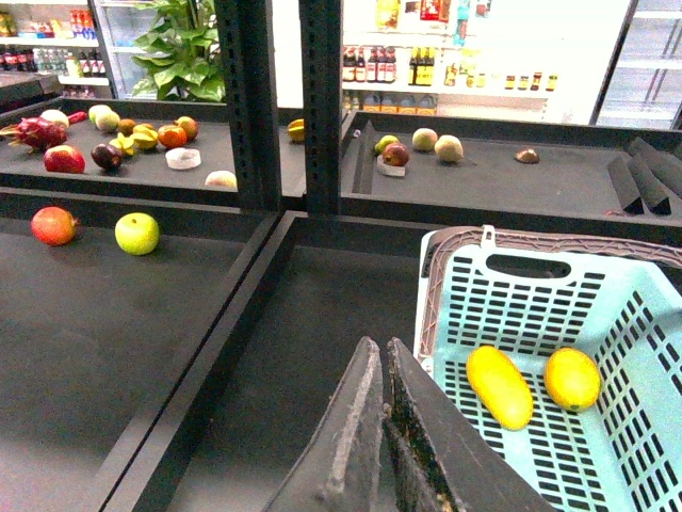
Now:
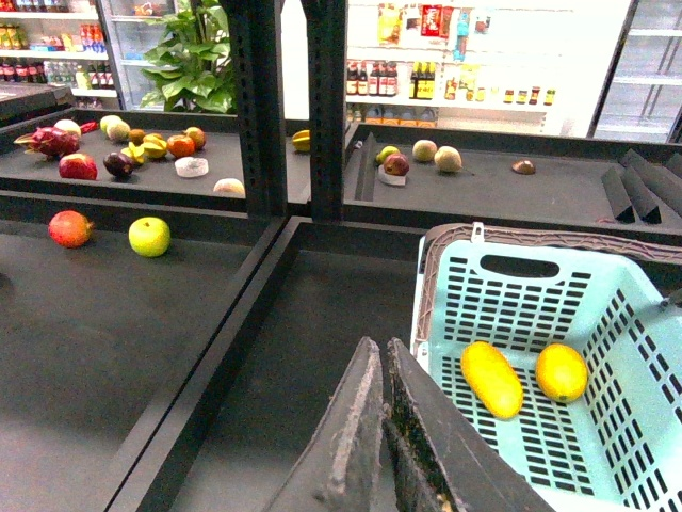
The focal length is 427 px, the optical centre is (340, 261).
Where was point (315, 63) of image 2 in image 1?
[309, 48]
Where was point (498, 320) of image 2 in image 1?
[504, 323]
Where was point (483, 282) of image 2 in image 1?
[489, 283]
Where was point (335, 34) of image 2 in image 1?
[329, 16]
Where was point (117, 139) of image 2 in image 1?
[106, 129]
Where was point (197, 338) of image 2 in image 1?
[184, 345]
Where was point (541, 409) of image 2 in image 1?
[551, 418]
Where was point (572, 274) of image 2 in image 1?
[585, 275]
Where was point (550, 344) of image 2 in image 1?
[560, 347]
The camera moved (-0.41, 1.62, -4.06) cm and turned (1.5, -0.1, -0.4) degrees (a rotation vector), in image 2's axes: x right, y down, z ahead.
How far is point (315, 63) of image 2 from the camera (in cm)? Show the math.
Same point in image 1: (309, 48)
Lens distortion: small
Without the rotation = (309, 48) rotated by (-1.5, 0.1, 0.4) degrees = (312, 62)
Parallax in x = 312 - 315 = -3 px, too small to triangulate
Depth by eye ≈ 76.6 cm
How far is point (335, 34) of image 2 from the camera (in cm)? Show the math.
Same point in image 1: (329, 16)
Lens distortion: small
Without the rotation = (329, 16) rotated by (-1.5, 0.1, 0.4) degrees = (332, 31)
Parallax in x = 332 - 335 = -3 px, too small to triangulate
Depth by eye ≈ 74.6 cm
